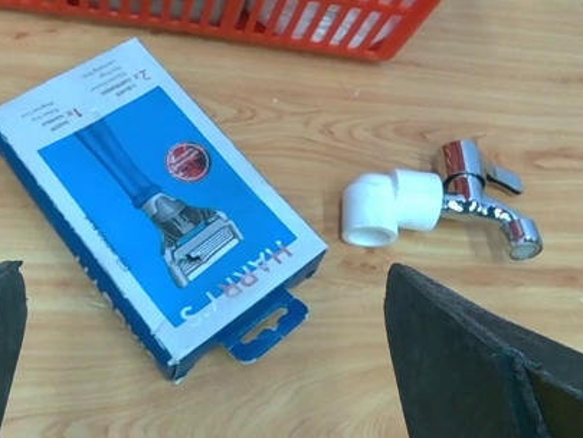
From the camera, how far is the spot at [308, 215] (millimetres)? I'd say 408 millimetres.
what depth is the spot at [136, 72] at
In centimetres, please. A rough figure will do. The spot at [136, 72] sits about 39 centimetres away.
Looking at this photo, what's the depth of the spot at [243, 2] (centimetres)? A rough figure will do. 43 centimetres or so.
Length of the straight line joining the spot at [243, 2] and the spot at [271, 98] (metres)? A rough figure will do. My estimate is 0.07 metres.
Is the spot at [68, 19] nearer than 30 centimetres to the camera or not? no
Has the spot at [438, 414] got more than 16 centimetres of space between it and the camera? no
